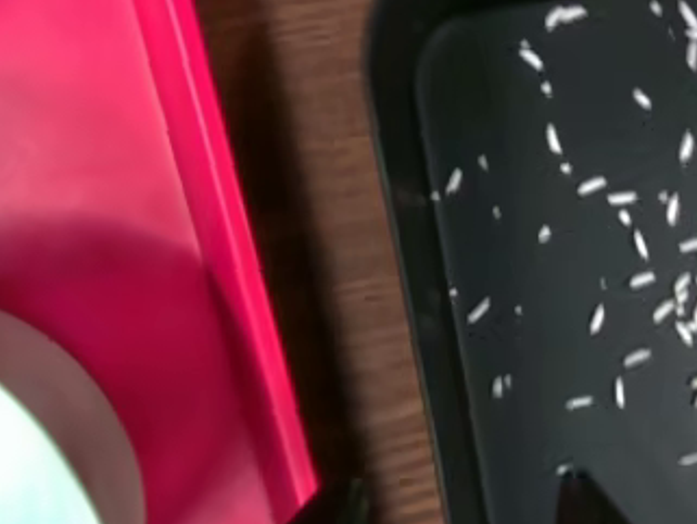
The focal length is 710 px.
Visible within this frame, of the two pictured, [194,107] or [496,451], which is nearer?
[194,107]

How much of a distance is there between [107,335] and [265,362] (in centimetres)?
4.2

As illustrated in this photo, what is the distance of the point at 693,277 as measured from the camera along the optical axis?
162mm

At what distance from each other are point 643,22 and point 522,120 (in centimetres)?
3.7

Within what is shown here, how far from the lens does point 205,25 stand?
6.30 inches

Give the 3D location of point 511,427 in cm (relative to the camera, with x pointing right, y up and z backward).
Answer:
(4.0, -4.1, -17.1)

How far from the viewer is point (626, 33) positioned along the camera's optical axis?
15.6 centimetres

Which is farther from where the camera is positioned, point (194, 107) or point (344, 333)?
point (344, 333)

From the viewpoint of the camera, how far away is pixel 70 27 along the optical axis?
0.162 m

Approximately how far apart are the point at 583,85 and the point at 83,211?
11.7 cm

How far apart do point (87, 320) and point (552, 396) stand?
4.34 inches

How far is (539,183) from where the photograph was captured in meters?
0.163

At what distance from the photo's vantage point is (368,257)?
166 millimetres

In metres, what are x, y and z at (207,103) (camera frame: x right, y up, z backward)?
(-0.028, 0.032, -0.147)

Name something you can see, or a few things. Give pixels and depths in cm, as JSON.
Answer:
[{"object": "red plastic serving tray", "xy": [37, 179], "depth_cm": 16.8}, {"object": "flat black rectangular tray", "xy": [524, 320], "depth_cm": 16.7}]

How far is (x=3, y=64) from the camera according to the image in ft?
0.540

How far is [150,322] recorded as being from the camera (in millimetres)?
171
